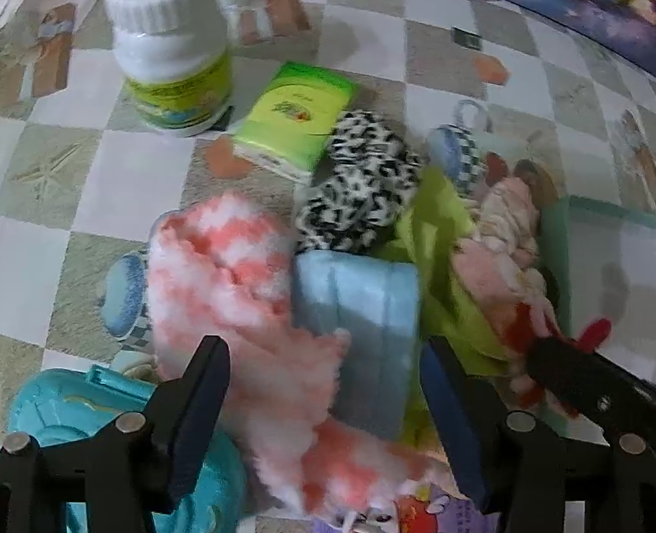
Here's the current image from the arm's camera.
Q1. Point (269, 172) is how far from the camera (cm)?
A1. About 21.9 centimeters

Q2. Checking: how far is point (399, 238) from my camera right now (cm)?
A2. About 18.4 centimeters

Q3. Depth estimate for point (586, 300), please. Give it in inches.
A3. About 8.9 inches

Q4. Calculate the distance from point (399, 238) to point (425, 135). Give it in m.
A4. About 0.093 meters

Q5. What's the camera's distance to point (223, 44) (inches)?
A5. About 6.5 inches

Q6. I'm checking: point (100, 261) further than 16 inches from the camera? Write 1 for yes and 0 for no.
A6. 0

